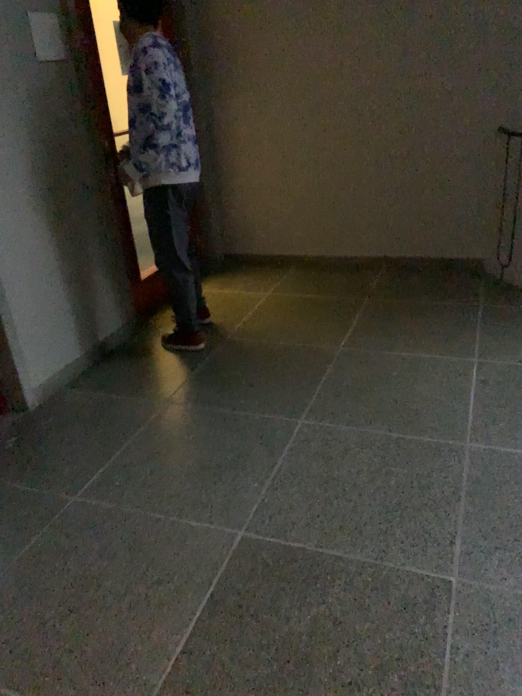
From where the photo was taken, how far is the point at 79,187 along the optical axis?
3039 millimetres

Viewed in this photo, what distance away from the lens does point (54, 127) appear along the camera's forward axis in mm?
2832

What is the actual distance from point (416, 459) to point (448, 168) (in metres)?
2.39

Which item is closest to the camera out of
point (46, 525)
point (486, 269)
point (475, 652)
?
point (475, 652)

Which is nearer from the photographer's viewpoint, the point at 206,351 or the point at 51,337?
the point at 51,337

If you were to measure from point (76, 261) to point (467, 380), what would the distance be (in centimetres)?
205

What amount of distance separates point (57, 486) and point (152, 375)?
902 mm

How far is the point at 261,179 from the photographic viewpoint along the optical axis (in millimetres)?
4344

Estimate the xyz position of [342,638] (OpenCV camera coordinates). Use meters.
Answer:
(0.22, 0.79, 1.54)

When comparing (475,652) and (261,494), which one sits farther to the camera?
(261,494)

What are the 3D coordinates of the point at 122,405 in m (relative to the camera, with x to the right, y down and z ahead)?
(-0.65, 0.31, 2.75)

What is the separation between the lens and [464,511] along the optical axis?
192 centimetres

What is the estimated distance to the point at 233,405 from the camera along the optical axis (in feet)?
8.75

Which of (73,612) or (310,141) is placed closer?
(73,612)

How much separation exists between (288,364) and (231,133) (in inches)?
83.2

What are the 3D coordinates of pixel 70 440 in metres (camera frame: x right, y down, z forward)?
(-0.82, 0.43, 2.51)

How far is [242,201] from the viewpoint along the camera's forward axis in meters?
4.48

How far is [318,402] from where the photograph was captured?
2.62 m

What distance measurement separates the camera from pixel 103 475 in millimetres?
2258

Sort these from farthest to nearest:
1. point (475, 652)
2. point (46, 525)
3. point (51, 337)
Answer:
point (51, 337)
point (46, 525)
point (475, 652)

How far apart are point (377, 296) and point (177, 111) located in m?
1.70

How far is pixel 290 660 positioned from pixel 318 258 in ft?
10.8

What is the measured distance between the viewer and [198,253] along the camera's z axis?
4.02 meters
